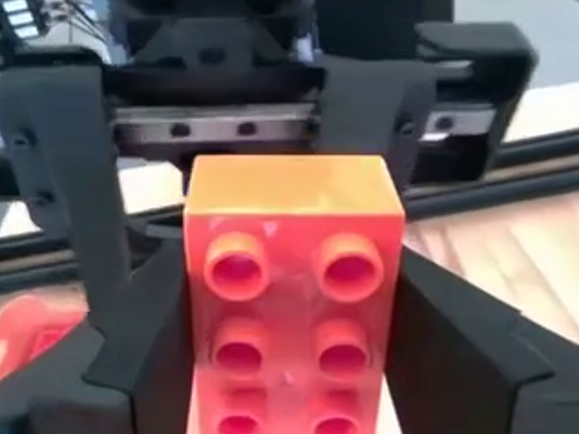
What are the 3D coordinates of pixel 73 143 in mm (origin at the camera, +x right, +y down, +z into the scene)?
(-57, -20, 149)

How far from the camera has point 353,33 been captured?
2.51m

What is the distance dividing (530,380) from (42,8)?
6.199ft

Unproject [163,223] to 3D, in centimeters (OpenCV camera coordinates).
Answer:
(-13.2, 0.6, 60.3)

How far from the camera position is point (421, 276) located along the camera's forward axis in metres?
0.09

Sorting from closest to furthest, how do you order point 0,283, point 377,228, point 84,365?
point 84,365, point 377,228, point 0,283

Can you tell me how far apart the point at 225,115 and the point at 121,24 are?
43mm

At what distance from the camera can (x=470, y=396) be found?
74 mm

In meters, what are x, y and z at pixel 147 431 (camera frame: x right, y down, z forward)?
(-0.016, 0.023, 0.065)

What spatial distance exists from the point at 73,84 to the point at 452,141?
0.434 feet

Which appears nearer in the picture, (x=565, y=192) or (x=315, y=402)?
(x=315, y=402)

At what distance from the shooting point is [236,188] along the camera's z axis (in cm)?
9.1

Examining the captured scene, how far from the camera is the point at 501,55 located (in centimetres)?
19.7

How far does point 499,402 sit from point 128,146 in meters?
0.12

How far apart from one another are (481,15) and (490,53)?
2.96 metres

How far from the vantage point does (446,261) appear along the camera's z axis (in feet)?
1.79

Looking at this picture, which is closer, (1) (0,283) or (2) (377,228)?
(2) (377,228)

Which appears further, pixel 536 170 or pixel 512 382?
pixel 536 170

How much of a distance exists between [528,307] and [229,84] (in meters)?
0.41

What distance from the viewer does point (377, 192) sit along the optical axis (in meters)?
0.09

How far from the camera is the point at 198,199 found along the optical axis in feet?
0.29

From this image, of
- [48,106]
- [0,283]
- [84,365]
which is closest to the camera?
[84,365]

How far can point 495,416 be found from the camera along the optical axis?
0.226 ft
